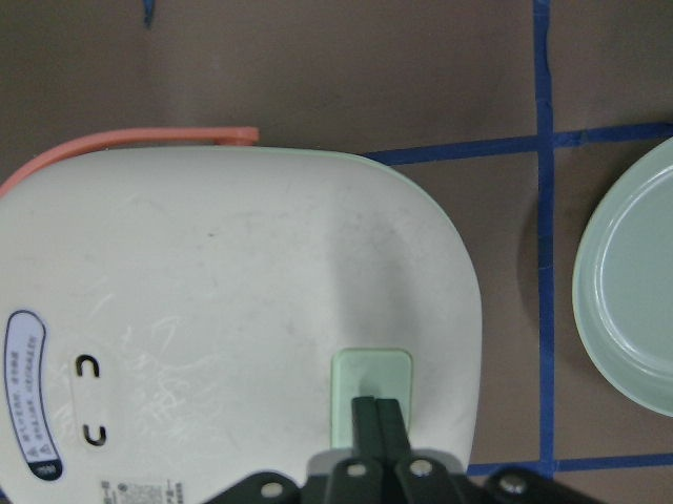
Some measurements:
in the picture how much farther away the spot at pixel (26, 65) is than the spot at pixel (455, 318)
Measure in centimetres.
16.6 cm

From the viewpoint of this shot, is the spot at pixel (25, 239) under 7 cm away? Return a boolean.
false

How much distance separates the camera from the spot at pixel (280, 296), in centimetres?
15.1 cm

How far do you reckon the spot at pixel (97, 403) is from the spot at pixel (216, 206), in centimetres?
7.8 cm

